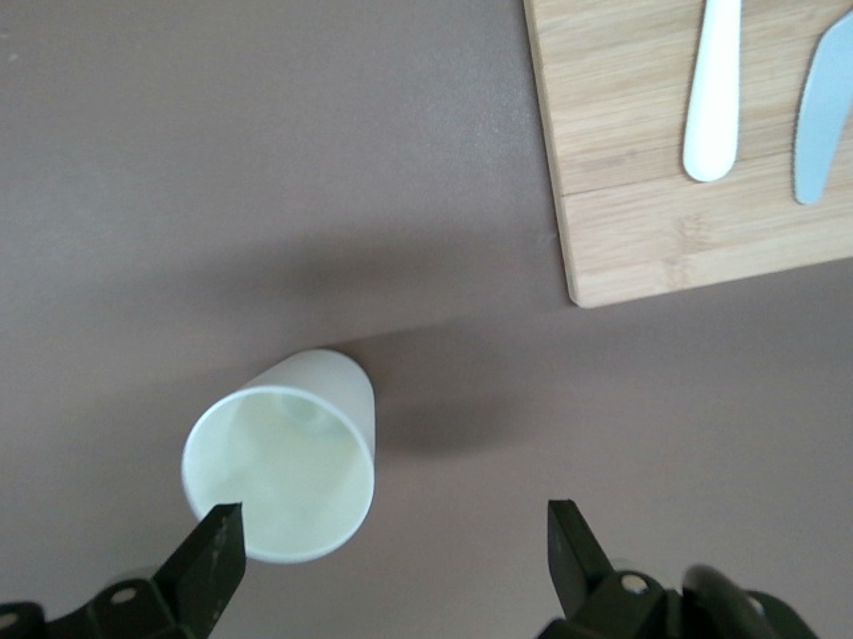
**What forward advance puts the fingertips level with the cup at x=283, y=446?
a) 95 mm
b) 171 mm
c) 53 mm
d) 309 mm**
a

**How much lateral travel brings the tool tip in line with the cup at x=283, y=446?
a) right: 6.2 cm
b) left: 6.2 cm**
b

